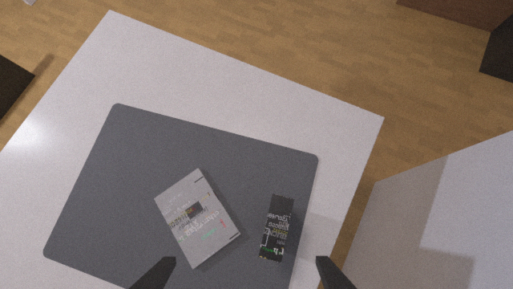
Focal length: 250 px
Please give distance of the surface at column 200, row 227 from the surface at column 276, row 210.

26.2 centimeters

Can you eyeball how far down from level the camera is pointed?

73°

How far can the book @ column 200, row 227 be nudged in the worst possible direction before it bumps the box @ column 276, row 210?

5.8 centimeters

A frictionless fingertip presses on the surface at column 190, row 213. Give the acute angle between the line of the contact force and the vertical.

0°

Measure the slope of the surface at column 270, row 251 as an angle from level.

0°

